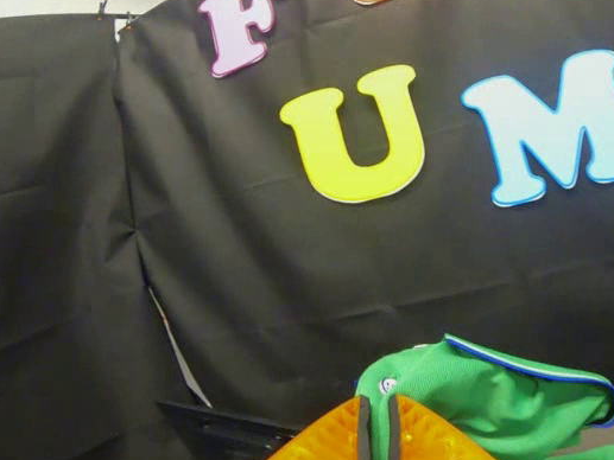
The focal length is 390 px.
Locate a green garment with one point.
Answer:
(524,408)

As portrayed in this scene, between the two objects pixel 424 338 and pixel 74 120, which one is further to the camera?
pixel 74 120

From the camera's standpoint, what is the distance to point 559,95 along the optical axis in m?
0.610

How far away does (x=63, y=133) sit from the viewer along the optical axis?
0.894m

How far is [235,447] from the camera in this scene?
1.406ft

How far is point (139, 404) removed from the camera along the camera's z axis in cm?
83.0

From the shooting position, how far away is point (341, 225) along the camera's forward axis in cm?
87.5

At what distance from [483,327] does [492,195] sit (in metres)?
0.333

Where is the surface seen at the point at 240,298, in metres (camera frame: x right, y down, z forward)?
(-0.168, 0.189, 0.936)

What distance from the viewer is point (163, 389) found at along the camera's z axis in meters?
0.881

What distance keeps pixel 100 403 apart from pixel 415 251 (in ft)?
2.880

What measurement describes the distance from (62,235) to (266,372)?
65.6 centimetres

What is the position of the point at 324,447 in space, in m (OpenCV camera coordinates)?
(0.002, 0.077, 0.103)

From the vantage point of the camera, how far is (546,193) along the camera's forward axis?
66.4 cm

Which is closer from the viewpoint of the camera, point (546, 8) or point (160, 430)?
point (546, 8)

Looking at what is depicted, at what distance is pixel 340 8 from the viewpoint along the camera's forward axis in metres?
0.812

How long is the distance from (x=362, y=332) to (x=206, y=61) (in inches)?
35.57
